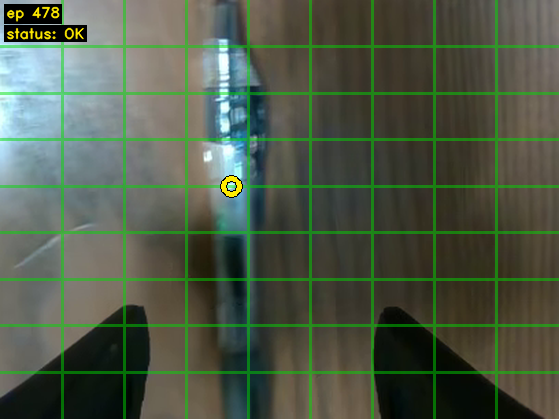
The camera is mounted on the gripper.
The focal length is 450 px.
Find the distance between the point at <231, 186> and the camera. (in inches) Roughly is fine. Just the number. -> 4
